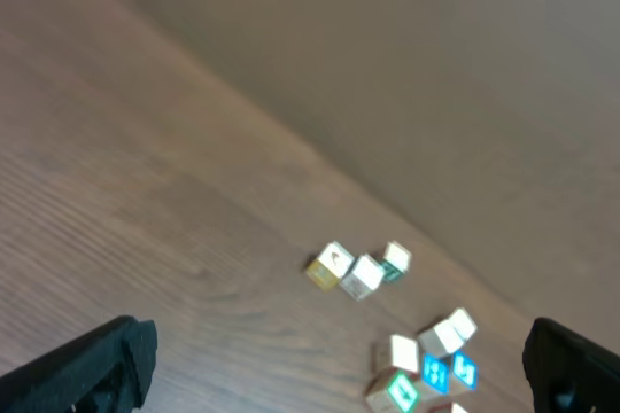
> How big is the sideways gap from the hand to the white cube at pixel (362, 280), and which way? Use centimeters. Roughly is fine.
Relative to the jaws, the side-to-side position of the white cube at pixel (362, 280) is 4 centimetres to the right.
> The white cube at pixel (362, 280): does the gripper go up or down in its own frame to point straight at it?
In the gripper's frame, the vertical direction toward the white cube at pixel (362, 280) is down.
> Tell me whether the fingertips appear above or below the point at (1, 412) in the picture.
The fingertips appear above the point at (1, 412) in the picture.
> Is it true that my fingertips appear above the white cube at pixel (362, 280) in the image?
No.
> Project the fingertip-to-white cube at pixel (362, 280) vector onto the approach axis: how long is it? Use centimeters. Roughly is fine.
The forward distance from the fingertips along the gripper's axis to the white cube at pixel (362, 280) is 25 centimetres.
